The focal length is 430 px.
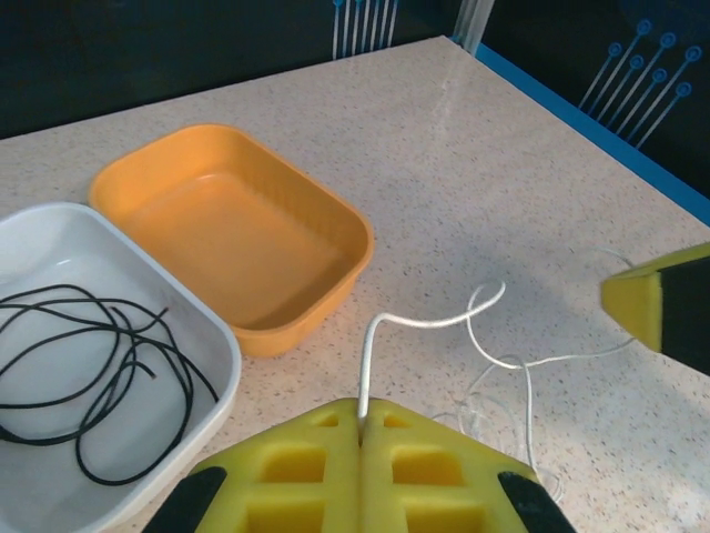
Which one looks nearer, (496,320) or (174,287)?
(174,287)

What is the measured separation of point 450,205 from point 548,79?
1.256ft

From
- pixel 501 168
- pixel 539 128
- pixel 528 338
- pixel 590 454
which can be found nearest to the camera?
pixel 590 454

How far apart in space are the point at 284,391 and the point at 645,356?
345mm

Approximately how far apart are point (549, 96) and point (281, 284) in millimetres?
580

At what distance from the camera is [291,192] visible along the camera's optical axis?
0.44m

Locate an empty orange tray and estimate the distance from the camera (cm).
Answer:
(233, 239), 43.6 cm

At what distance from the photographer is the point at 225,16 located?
541mm

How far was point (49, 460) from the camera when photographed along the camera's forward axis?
0.30 m

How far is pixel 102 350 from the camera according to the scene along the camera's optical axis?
35.0 centimetres

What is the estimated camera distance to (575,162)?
590 mm

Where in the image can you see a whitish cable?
[426,323]

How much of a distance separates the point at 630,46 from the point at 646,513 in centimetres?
58.8

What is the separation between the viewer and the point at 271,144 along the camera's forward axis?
0.54m

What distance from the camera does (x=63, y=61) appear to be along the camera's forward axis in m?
0.47

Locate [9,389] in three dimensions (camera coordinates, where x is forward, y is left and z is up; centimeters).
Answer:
(32.4, 26.2, -9.3)

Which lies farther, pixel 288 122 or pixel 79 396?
pixel 288 122

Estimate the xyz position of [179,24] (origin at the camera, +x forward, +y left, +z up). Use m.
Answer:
(0.517, 0.212, 0.291)

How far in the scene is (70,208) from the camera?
1.159 ft
